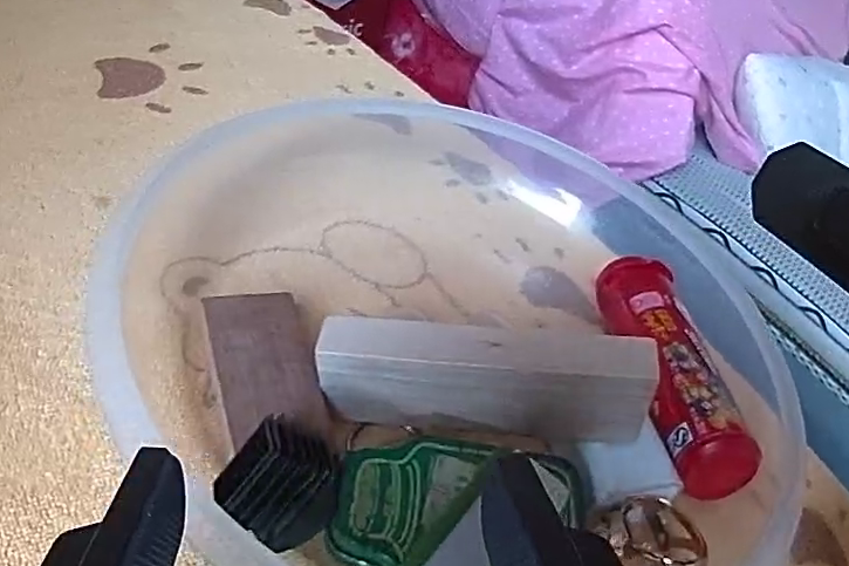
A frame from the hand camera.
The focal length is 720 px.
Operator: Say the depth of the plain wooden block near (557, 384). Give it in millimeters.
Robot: The plain wooden block near (557, 384) sits about 175 mm away.
